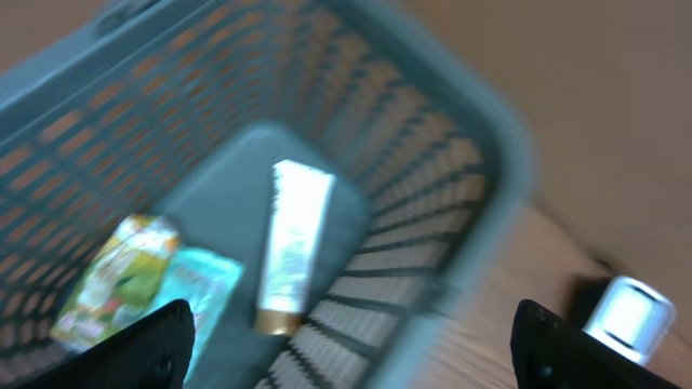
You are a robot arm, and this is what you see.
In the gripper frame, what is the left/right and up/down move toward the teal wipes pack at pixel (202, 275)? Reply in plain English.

Go 17.0 cm to the left and 19.2 cm down.

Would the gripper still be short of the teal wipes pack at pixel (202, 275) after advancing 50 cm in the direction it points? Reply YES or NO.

NO

